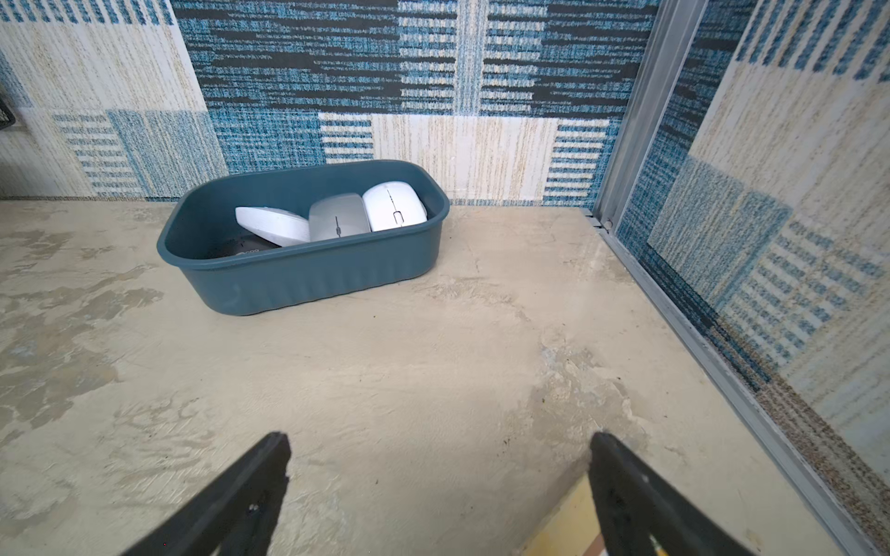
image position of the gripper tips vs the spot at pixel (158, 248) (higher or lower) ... lower
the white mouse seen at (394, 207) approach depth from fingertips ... 260 mm
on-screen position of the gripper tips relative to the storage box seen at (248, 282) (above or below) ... below
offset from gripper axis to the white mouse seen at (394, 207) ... 51 mm left / 1 mm up
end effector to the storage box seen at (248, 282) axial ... 164 mm
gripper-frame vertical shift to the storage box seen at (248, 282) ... 32 mm down
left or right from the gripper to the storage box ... left
